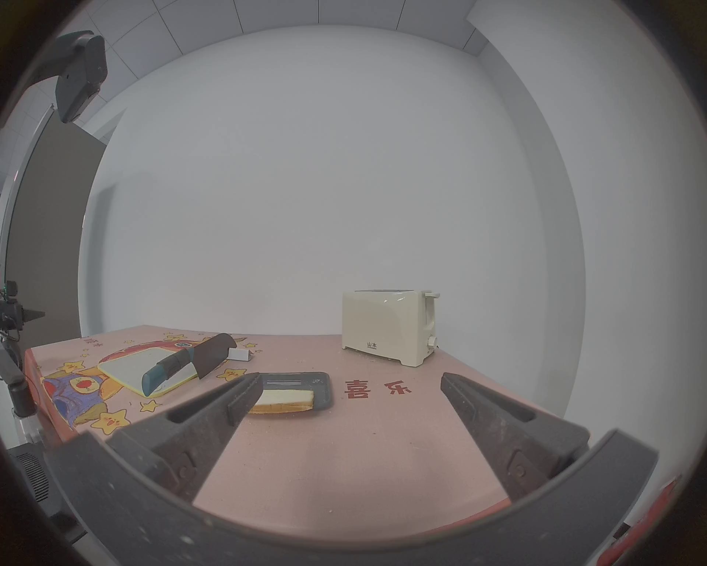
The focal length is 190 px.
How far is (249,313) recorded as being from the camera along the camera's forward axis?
64.0cm

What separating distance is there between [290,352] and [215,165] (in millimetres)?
831

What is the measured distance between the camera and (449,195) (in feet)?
2.368

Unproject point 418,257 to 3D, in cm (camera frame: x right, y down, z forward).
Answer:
(24.5, -9.2, 70.3)

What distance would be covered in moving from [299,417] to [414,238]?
2.202ft

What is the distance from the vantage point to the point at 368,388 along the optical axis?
30.1 cm

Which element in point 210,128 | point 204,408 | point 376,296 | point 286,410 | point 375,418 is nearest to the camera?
point 204,408

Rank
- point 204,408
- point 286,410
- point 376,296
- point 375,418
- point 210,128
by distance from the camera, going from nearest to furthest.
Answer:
point 204,408
point 286,410
point 375,418
point 376,296
point 210,128

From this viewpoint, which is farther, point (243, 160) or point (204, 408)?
point (243, 160)

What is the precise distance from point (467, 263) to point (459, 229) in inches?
5.76

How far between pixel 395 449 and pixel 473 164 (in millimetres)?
1078

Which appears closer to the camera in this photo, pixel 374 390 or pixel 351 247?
pixel 374 390

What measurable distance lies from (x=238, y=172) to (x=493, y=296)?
1198 mm

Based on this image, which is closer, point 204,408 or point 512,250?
point 204,408

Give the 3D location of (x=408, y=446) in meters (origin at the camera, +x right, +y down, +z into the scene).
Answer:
(0.060, 0.179, 0.164)

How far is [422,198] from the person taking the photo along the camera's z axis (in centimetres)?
71.3

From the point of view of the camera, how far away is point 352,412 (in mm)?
234

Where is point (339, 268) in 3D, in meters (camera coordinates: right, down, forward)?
(-0.051, -0.047, 0.677)

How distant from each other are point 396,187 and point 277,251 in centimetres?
52.1

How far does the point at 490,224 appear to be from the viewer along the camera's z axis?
2.404 feet

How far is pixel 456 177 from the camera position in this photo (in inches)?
28.56

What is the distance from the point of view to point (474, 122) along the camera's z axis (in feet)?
2.448

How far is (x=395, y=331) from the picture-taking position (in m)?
0.404
